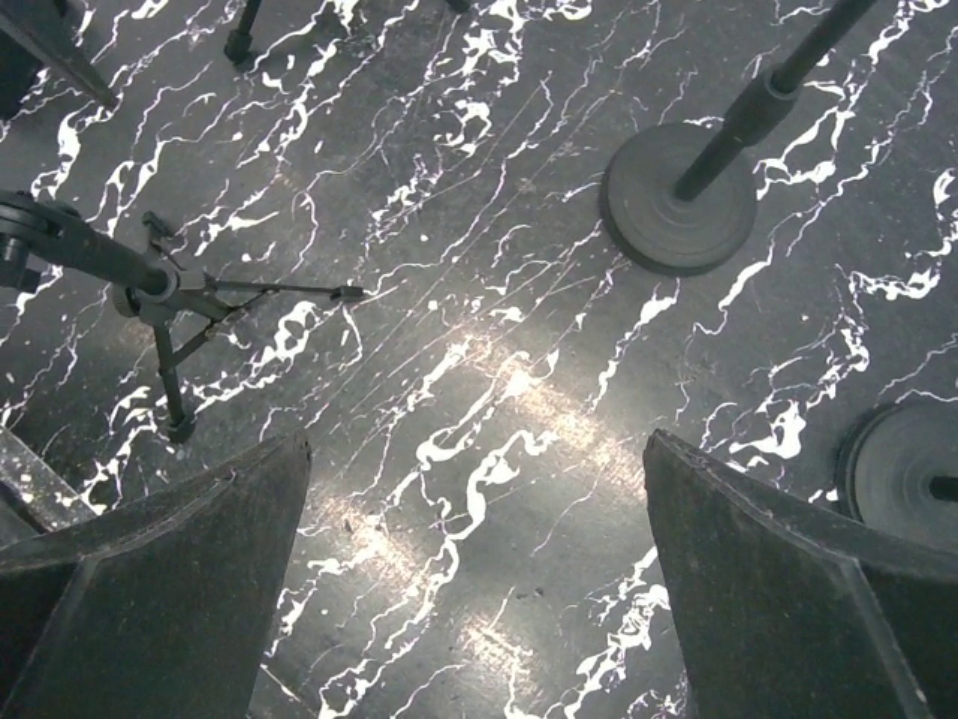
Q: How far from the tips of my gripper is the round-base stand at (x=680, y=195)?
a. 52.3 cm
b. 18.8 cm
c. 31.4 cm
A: c
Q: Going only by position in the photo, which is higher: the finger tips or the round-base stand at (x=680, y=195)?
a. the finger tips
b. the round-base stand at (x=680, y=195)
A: b
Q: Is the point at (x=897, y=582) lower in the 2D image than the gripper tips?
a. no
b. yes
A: b
